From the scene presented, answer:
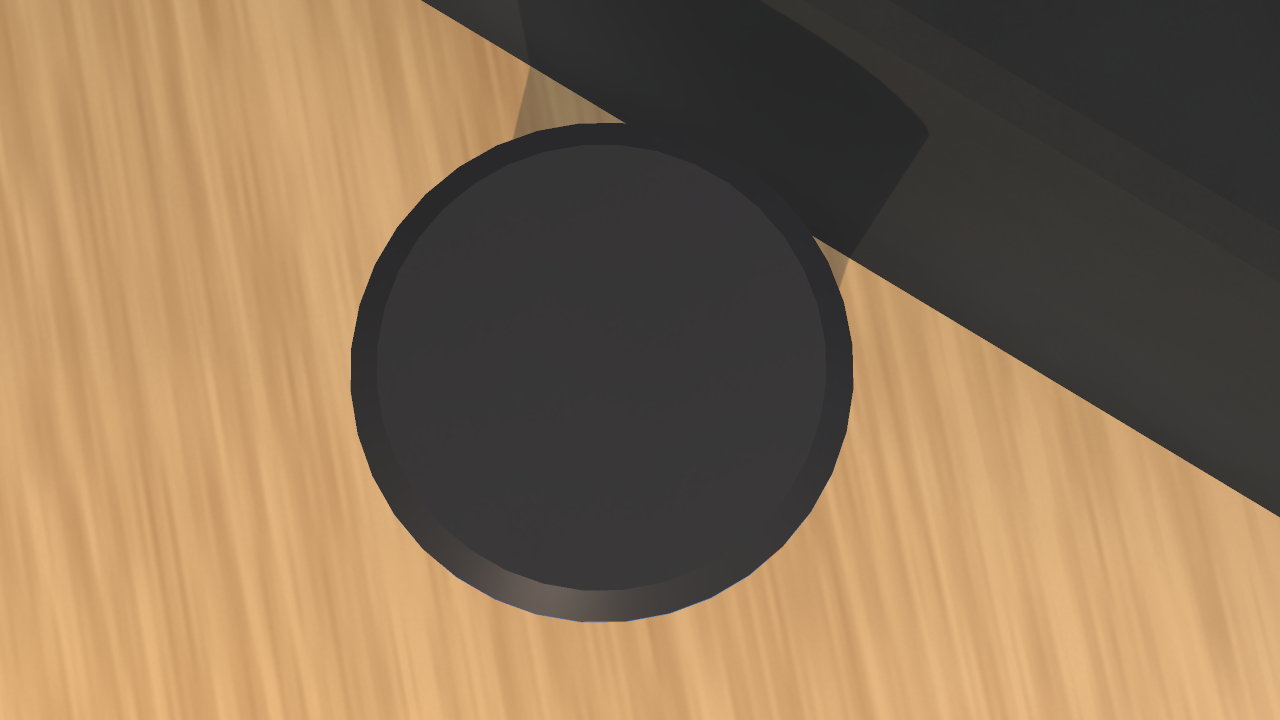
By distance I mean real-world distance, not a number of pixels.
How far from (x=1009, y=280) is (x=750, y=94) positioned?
5.6 centimetres

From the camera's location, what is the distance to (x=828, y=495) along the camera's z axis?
0.35 metres

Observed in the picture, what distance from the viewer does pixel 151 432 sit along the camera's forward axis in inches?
13.83

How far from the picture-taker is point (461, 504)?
22.8 cm

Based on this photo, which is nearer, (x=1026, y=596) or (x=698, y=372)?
(x=698, y=372)

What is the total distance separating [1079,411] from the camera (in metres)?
0.35

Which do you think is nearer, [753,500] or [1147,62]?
[753,500]

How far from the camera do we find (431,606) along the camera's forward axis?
0.35 m

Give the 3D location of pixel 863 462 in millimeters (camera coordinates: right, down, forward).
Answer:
(44, 20, 351)

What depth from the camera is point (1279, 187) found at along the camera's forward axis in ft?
1.17

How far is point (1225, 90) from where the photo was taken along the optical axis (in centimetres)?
35.8

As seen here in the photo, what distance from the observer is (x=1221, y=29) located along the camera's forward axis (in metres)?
0.36

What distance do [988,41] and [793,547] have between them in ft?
0.36

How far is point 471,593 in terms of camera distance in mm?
348

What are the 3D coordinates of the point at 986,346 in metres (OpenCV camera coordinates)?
(0.069, -0.003, 0.354)

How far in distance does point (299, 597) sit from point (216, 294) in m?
0.06

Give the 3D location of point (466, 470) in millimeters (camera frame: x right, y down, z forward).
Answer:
(-22, 14, 229)

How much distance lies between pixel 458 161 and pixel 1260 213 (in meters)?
0.16

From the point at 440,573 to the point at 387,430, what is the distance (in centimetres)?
12.3
